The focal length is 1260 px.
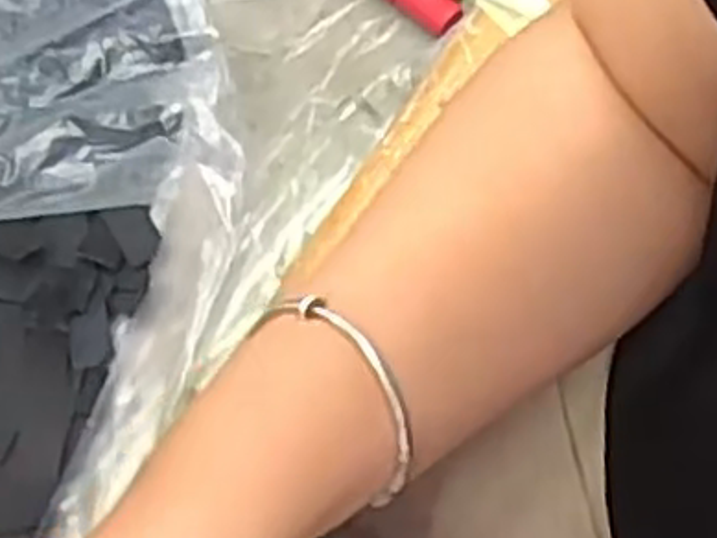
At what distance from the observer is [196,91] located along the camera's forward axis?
1.514 ft

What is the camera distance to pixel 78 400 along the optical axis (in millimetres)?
433

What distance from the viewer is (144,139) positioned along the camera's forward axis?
450mm

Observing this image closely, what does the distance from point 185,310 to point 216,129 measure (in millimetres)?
66

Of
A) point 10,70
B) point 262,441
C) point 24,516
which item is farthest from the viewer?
point 10,70

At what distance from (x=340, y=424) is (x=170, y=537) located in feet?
0.171

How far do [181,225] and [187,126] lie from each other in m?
0.036

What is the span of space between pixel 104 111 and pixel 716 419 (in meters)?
0.237

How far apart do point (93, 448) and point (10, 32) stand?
16.4 centimetres

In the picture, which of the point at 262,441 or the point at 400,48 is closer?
the point at 262,441

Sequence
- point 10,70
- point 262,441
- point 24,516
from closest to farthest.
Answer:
point 262,441
point 24,516
point 10,70

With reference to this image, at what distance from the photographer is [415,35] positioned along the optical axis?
1.583ft

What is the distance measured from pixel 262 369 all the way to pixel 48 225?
141 mm

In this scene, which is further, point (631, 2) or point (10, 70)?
point (10, 70)

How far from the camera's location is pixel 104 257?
448mm

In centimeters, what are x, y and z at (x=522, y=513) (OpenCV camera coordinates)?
(6.9, 10.2, 53.7)

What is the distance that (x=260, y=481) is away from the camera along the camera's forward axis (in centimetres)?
32.5

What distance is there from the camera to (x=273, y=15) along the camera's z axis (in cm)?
49.2

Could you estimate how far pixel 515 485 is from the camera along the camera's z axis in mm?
532

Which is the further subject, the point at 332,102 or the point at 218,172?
the point at 332,102

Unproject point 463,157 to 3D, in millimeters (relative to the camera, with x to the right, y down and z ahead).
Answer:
(30, -32, 360)

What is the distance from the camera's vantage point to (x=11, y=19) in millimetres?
478

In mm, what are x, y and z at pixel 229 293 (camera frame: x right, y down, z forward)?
(-47, 9, 456)
